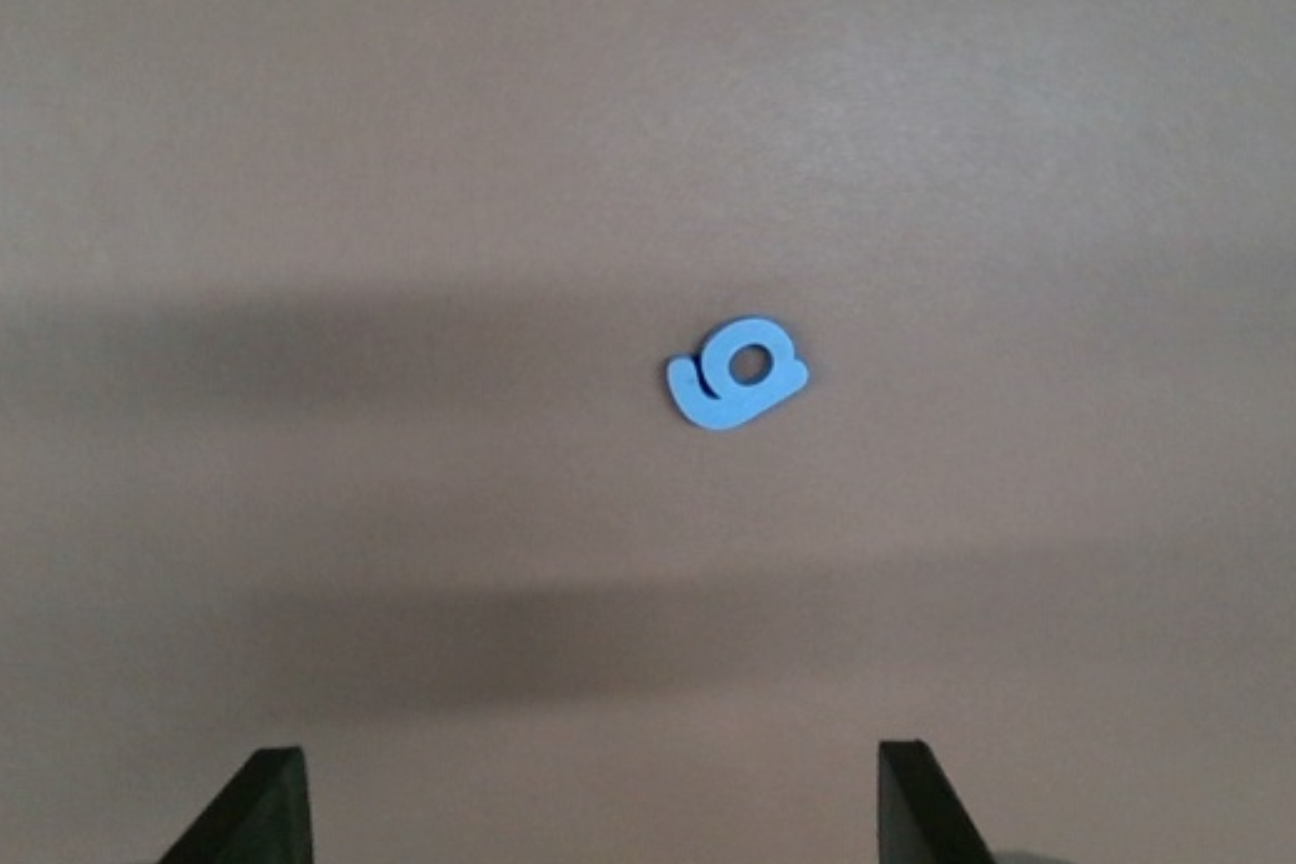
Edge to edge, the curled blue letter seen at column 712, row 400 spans 3.3cm.
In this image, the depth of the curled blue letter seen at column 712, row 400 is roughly 24.7cm.
